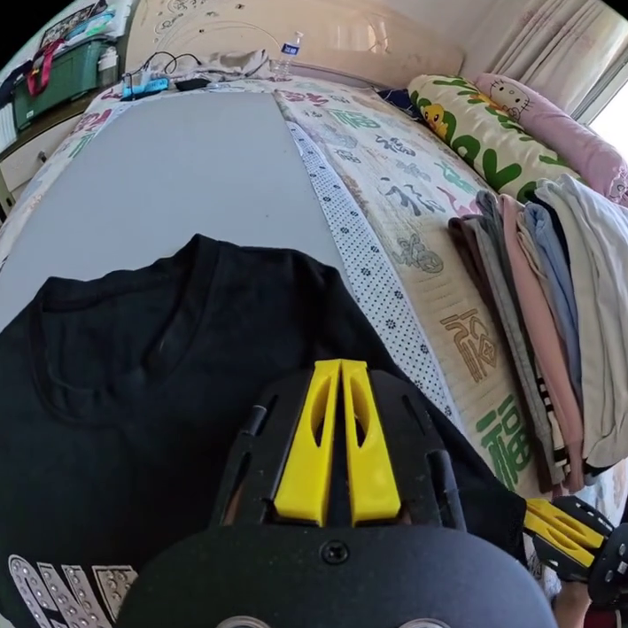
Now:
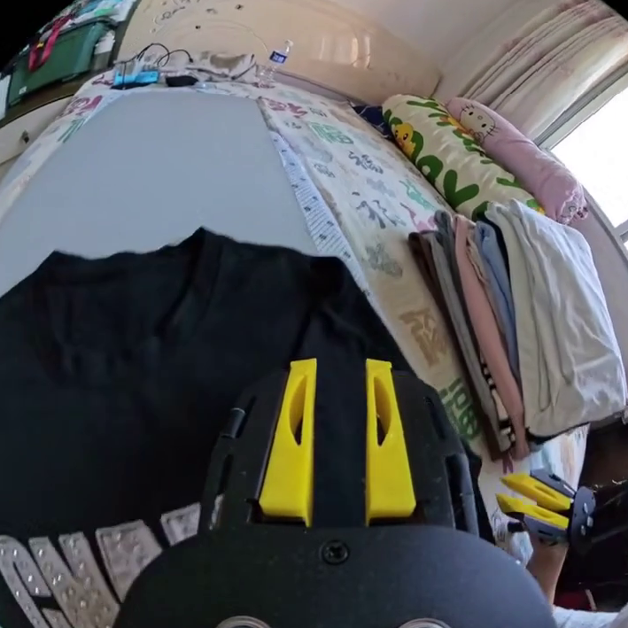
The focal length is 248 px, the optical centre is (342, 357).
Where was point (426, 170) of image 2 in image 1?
[462, 151]
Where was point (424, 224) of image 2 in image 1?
[466, 209]
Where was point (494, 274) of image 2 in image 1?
[551, 265]
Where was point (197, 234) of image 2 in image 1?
[192, 242]
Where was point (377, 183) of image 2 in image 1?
[409, 167]
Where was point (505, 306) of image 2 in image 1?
[565, 305]
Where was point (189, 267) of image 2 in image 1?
[182, 282]
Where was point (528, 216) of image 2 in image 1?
[585, 194]
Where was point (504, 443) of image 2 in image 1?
[557, 475]
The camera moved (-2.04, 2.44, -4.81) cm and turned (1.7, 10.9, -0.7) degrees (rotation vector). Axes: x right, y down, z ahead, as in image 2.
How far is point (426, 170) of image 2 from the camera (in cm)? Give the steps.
Same point in image 1: (462, 151)
Lens distortion: too large to triangulate
Depth ≈ 78.9 cm
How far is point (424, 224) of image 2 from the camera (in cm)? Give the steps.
Same point in image 1: (466, 209)
Lens distortion: too large to triangulate
Depth ≈ 52.3 cm
